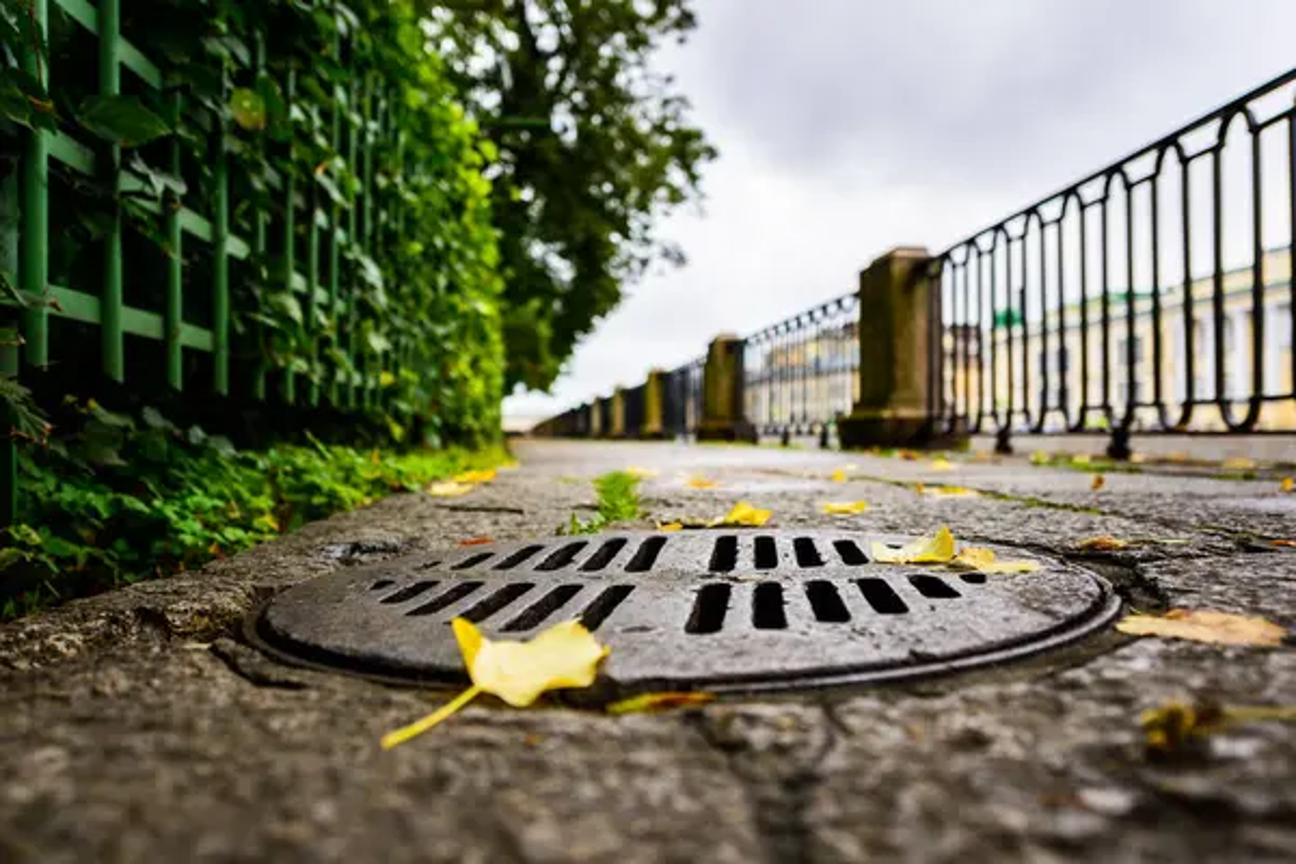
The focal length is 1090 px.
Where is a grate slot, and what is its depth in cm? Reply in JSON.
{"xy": [543, 608], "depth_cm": 79.2}
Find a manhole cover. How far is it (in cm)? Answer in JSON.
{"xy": [687, 610], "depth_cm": 75.1}
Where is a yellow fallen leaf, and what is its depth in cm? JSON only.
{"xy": [515, 670], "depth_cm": 62.4}
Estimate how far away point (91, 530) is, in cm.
106.3
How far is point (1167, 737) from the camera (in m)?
0.519
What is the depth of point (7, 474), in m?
0.960
